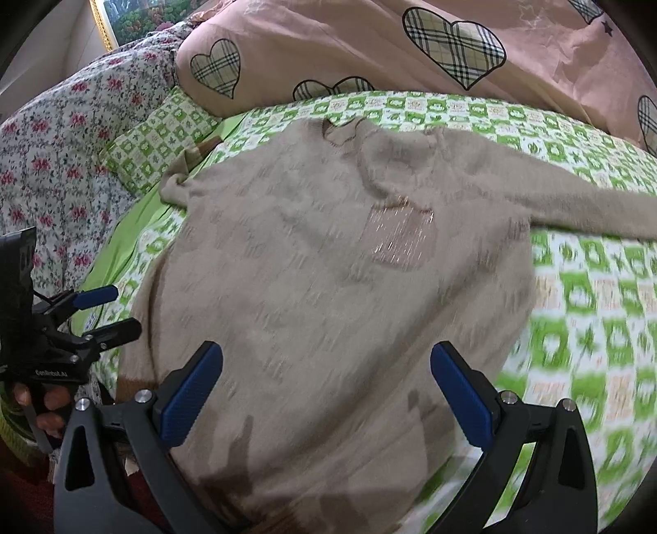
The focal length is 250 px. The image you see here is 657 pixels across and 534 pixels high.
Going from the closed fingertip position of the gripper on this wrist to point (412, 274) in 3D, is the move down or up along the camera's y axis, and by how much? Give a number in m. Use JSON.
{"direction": "up", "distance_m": 0.035}

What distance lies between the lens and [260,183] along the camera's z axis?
1.162 feet

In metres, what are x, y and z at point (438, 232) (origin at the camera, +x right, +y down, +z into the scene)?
(0.107, -0.038, 0.224)

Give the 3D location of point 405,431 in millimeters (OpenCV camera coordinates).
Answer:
(49, 99, 129)

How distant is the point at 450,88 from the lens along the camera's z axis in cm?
36.8

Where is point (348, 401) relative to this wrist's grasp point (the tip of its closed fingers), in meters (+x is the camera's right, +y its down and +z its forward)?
(0.013, 0.047, 0.019)

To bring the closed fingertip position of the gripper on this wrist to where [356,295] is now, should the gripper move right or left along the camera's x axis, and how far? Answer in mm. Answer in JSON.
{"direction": "right", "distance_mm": 25}

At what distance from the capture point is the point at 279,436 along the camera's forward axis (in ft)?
0.483

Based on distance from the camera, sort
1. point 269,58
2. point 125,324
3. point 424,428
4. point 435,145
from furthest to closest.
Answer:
point 269,58 → point 435,145 → point 125,324 → point 424,428

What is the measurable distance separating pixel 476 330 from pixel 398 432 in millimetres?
85

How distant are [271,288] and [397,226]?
0.140 m

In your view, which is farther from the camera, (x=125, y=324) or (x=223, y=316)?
(x=223, y=316)

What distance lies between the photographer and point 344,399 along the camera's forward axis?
0.488 ft

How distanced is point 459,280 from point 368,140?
220mm

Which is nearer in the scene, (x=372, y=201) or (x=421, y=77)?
(x=372, y=201)

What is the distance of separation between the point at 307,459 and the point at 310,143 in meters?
0.404

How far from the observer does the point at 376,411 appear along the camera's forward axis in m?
0.142

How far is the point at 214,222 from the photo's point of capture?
1.099 ft

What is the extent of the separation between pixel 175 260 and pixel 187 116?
0.560 metres

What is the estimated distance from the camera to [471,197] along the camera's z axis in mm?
234

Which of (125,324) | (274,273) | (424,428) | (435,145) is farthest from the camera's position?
(435,145)

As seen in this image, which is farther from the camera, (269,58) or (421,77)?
(269,58)

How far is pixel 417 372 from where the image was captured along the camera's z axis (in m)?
0.149

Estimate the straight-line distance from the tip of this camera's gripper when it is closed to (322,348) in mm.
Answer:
65

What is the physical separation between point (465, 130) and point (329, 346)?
1.134 feet

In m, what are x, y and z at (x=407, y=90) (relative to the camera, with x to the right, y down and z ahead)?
(0.170, -0.377, 0.407)

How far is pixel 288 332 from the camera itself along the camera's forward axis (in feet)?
0.686
